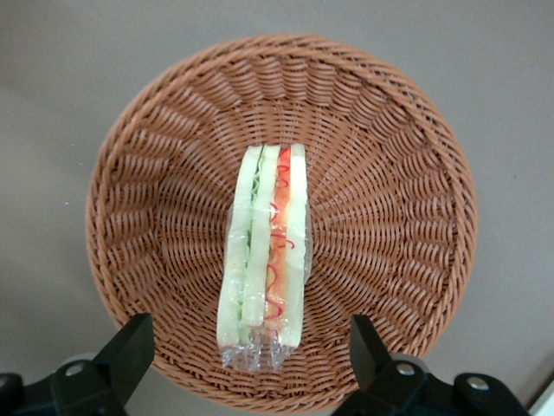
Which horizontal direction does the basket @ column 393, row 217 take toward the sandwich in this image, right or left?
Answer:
left
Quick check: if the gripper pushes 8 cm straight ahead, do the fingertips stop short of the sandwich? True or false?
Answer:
False.
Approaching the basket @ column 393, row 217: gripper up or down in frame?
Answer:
up
